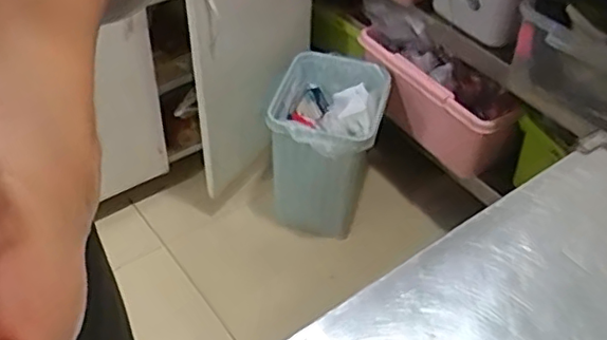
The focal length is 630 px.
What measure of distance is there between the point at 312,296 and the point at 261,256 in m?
0.15

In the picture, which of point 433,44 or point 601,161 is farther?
point 433,44

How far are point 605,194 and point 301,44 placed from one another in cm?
109.7

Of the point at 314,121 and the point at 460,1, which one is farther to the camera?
the point at 314,121

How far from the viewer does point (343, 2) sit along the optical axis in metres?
1.50

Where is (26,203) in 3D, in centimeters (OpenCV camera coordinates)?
(-6.1, 0.7, 13.9)

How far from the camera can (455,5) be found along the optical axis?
1257mm

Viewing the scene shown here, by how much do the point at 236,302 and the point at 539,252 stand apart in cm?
100.2

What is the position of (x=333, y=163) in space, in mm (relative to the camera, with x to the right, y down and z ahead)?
(59, -13, 1234)

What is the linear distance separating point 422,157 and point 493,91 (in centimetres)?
24.1

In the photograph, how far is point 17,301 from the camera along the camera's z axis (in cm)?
14.0

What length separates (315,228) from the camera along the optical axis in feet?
4.79

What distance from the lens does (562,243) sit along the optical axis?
39.8cm

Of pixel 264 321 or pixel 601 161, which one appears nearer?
pixel 601 161

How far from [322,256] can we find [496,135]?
453 mm

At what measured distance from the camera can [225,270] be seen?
1365mm

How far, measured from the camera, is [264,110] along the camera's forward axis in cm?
128.1

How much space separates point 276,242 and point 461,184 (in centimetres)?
43.2

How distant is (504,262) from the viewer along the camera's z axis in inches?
15.13

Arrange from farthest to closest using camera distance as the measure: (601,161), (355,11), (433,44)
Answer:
1. (355,11)
2. (433,44)
3. (601,161)

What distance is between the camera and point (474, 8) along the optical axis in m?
1.21

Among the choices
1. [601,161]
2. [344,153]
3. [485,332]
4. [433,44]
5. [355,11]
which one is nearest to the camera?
[485,332]

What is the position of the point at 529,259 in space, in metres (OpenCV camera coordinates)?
(0.139, 0.055, 0.387)
